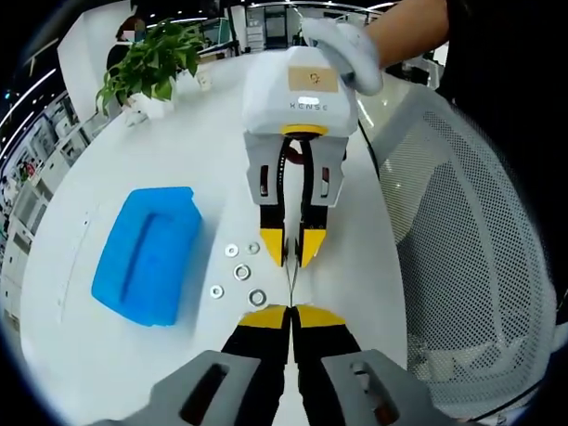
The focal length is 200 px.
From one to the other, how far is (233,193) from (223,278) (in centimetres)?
12.6

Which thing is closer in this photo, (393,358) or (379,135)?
(393,358)

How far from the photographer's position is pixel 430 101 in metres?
0.201

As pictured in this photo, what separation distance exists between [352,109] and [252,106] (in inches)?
2.02

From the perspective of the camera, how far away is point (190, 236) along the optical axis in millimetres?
225

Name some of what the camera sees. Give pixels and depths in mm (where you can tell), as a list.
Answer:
- tweezers [290, 284]: 198 mm
- mesh chair [453, 235]

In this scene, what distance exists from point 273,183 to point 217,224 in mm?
122

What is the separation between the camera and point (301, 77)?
80 millimetres

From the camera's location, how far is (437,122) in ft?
0.663

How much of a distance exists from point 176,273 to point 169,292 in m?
0.026

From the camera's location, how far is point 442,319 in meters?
0.136

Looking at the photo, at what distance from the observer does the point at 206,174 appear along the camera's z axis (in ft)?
1.018

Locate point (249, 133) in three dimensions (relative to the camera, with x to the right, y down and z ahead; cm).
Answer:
(-2.8, -6.3, 14.5)

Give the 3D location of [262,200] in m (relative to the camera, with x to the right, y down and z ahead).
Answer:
(-0.019, -0.011, 0.167)

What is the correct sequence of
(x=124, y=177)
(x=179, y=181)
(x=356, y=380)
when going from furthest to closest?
(x=124, y=177) > (x=179, y=181) > (x=356, y=380)

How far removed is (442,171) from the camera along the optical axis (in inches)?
7.93

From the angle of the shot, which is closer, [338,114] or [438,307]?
[338,114]

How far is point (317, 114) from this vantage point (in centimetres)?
8.6
